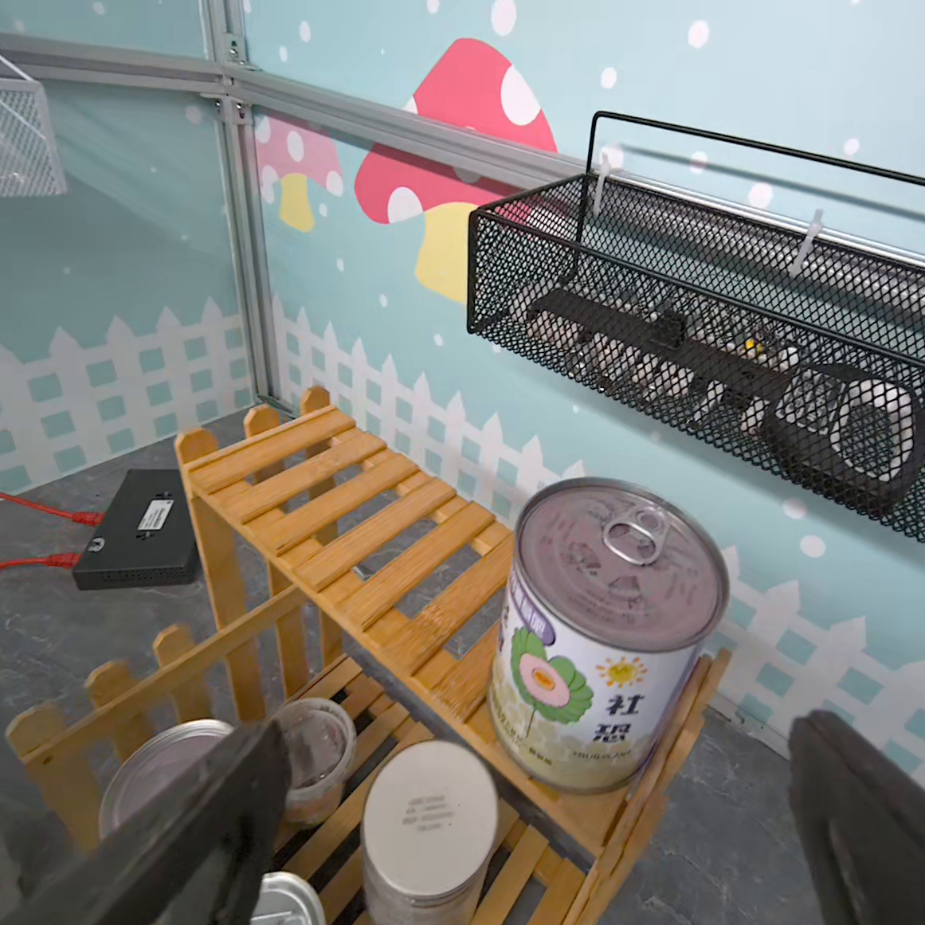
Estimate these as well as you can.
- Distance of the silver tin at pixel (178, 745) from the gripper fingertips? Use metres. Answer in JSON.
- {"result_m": 0.331}
